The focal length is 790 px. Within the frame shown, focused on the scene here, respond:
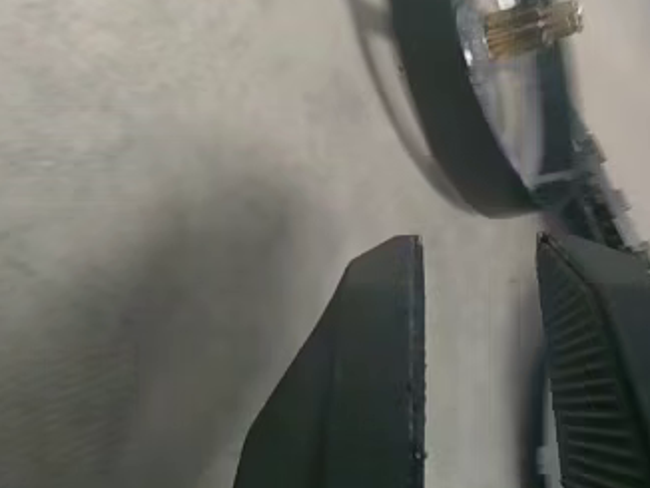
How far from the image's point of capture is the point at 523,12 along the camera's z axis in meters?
0.21

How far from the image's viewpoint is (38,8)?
0.09 m

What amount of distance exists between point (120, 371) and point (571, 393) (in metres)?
0.05

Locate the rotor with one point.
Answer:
[463,30]

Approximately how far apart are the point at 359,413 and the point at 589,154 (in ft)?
0.65

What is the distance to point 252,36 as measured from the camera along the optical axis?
0.12 m

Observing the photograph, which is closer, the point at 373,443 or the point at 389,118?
the point at 373,443

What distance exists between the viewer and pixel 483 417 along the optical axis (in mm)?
161

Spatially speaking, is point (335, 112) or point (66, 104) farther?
point (335, 112)

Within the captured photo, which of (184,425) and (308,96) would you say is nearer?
(184,425)

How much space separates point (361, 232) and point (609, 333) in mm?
71

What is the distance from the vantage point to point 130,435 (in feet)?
0.28

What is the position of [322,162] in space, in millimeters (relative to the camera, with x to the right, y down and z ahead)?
(0, -14, 132)

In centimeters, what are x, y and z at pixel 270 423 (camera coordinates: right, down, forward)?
(-0.4, 1.5, 6.9)

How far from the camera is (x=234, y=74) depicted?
0.383ft

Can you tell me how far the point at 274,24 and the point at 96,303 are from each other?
6.2 centimetres

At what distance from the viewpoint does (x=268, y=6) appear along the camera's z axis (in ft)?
0.43

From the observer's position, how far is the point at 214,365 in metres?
0.10
